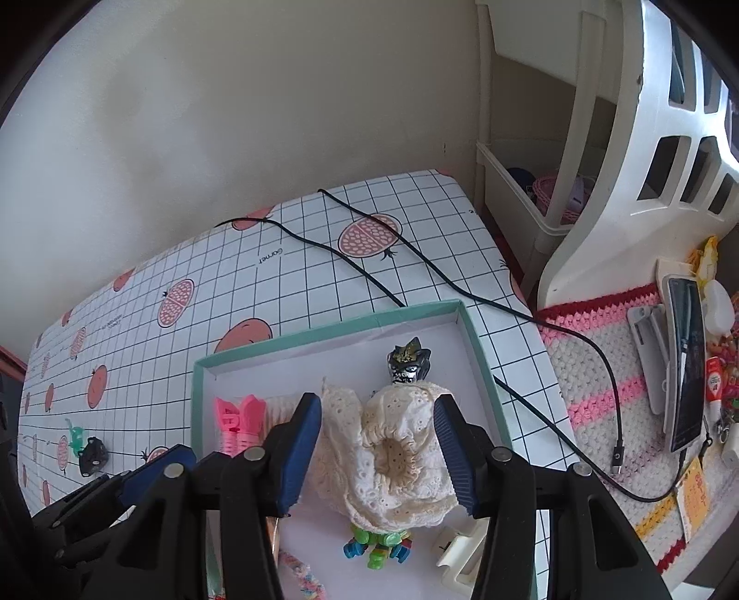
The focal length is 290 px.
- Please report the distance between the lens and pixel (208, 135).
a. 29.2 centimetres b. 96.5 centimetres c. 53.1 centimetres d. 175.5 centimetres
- a. 29.2 centimetres
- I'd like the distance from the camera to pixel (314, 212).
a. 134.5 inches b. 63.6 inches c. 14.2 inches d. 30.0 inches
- c. 14.2 inches
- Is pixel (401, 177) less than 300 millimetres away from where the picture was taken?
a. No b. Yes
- a. No
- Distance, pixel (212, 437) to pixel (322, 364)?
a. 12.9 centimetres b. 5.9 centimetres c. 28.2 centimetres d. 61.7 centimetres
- a. 12.9 centimetres
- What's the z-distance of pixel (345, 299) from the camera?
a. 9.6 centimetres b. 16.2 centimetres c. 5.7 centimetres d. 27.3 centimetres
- d. 27.3 centimetres
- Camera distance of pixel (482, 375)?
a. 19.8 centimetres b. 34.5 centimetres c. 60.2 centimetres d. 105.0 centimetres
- a. 19.8 centimetres
